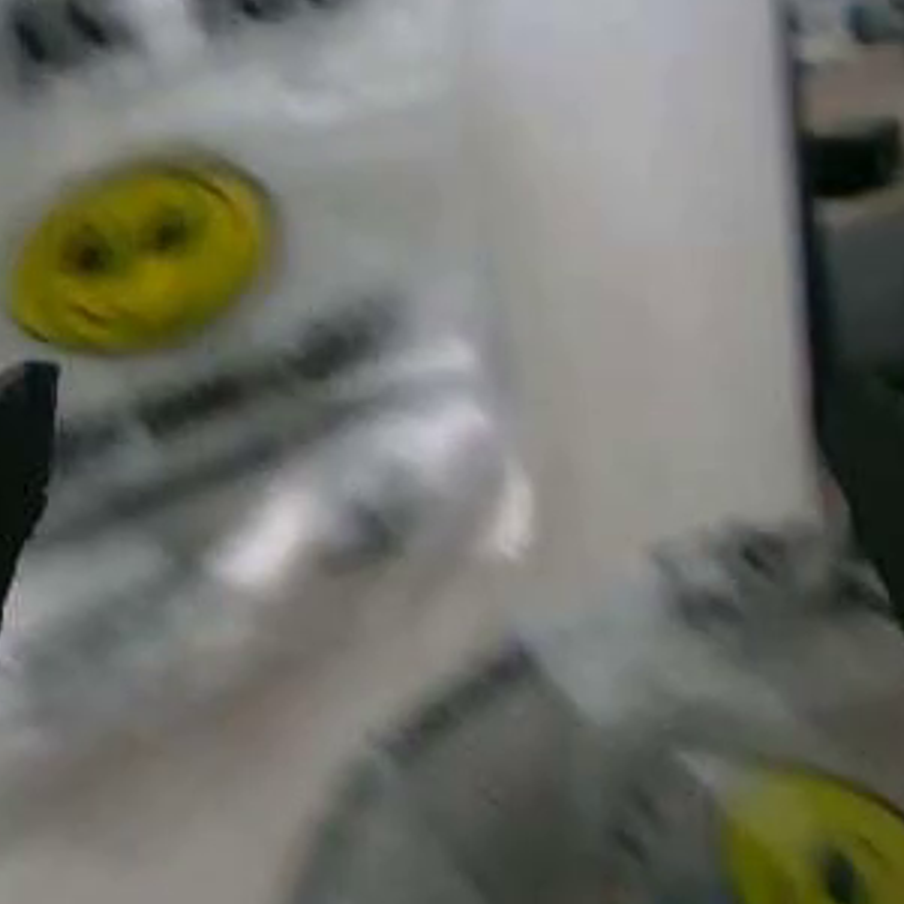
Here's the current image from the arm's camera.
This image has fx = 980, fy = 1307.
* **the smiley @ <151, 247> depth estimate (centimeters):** 44.6
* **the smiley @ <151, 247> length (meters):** 0.120
